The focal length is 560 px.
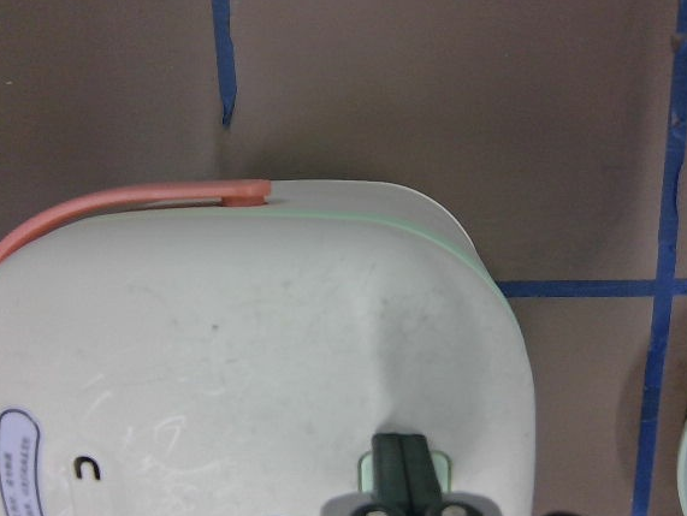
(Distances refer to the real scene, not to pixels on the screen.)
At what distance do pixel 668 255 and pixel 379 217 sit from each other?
0.22 metres

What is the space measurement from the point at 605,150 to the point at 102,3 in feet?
0.94

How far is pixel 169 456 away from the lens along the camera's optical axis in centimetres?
15.7

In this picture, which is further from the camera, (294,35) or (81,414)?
(294,35)

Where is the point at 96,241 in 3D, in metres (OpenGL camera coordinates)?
(-0.069, 0.005, -0.158)

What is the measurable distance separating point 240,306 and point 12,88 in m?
0.28

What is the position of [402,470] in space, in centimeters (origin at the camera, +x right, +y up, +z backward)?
(1.5, -5.3, -13.6)

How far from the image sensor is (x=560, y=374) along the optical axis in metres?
0.33

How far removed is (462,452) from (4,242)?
16.2 cm

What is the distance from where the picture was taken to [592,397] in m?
0.33

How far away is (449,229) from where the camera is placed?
0.26 metres

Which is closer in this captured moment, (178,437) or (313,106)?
(178,437)

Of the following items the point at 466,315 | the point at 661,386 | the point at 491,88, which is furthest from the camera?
the point at 661,386

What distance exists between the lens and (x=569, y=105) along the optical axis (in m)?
0.29

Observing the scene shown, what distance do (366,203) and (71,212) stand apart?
102mm

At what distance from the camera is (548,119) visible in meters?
0.29

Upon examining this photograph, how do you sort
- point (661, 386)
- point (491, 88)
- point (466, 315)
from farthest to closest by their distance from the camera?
point (661, 386), point (491, 88), point (466, 315)

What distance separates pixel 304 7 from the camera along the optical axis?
0.982ft

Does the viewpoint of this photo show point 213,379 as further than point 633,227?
No

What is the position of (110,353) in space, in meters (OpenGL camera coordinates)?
(-0.063, -0.026, -0.153)

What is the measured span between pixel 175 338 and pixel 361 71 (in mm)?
204

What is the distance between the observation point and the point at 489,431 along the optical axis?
0.486 feet

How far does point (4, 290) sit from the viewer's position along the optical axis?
0.517ft
